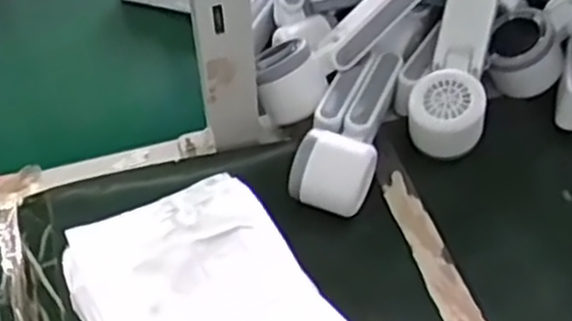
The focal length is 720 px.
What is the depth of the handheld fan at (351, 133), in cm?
59.5
